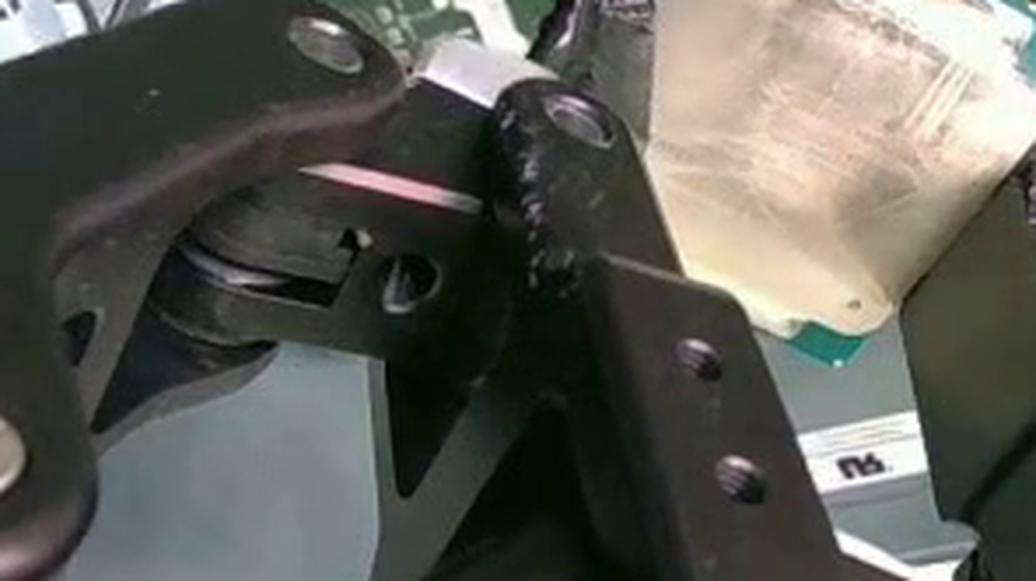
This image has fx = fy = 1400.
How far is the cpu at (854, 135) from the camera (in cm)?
15.5
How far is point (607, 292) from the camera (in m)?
0.090
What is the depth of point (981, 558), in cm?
12.4
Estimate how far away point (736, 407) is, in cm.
8.6
